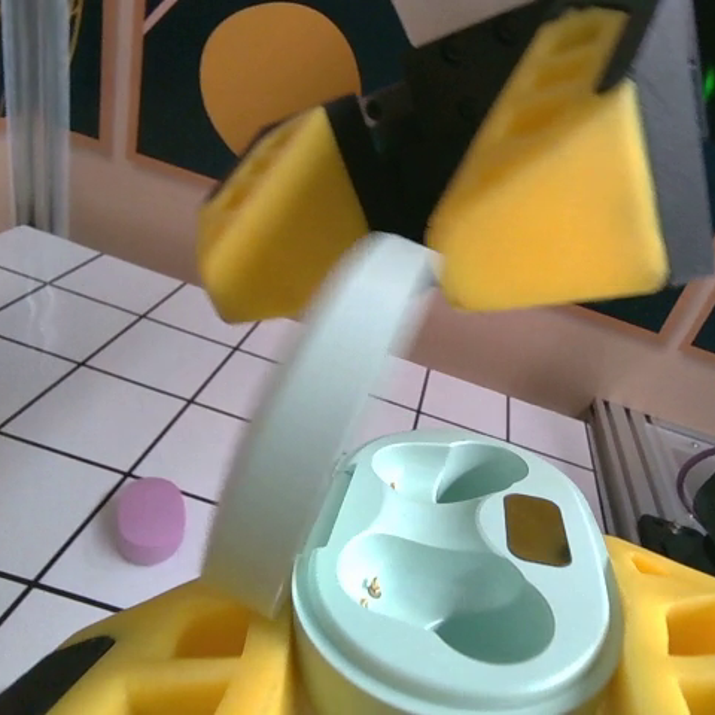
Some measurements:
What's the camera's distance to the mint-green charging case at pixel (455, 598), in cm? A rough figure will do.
7 cm
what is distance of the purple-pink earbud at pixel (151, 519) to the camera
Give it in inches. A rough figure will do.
15 in
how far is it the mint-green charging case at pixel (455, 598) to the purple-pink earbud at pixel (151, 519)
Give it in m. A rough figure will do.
0.37 m
